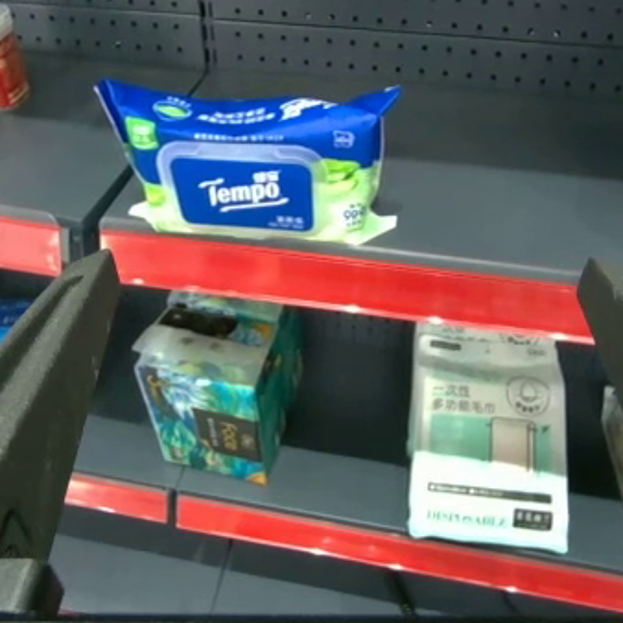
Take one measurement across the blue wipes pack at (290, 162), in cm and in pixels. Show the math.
Real span ≈ 16.5 cm
Endpoints: (129, 158), (380, 165)
Apparent span = √((380 - 129)² + (165 - 158)²) = 251 px
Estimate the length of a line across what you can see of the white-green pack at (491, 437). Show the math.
Real span ≈ 17.3 cm
Endpoints: (409, 436), (564, 439)
Apparent span = √((564 - 409)² + (439 - 436)²) = 155 px
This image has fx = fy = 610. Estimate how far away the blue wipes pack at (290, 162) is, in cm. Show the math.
Depth = focal length · real span / apparent span = 610 · 16.5 / 251 = 40.1 cm
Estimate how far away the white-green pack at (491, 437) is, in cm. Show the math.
Depth = focal length · real span / apparent span = 610 · 17.3 / 155 = 68.1 cm
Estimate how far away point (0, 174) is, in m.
0.488
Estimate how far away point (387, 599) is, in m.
0.990
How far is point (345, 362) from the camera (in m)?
0.877
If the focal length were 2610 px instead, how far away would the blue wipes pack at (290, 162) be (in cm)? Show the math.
Depth = focal length · real span / apparent span = 2610 · 16.5 / 251 = 171.6 cm
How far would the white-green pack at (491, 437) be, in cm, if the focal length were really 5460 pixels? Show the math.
Depth = focal length · real span / apparent span = 5460 · 17.3 / 155 = 609.4 cm
